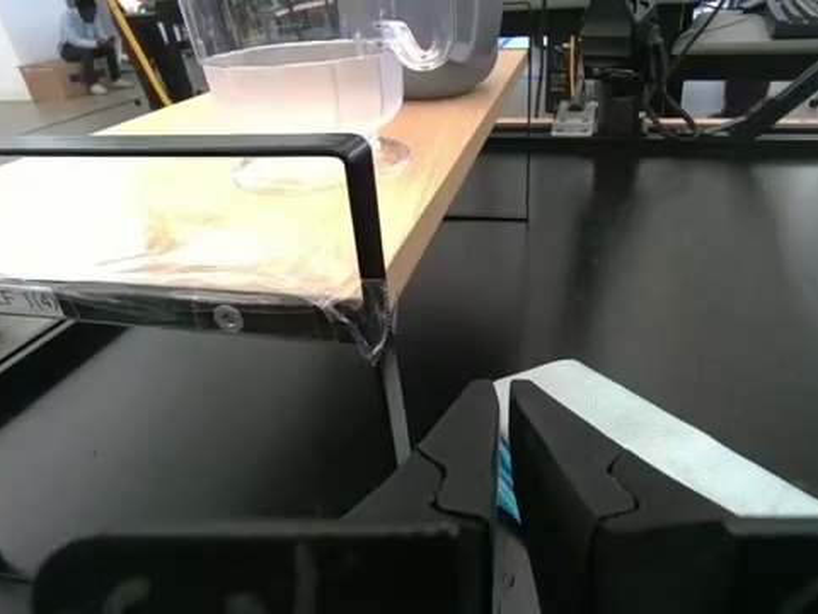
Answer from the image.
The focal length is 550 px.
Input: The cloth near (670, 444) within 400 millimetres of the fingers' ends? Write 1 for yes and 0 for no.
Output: 1
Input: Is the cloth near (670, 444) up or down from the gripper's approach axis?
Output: down
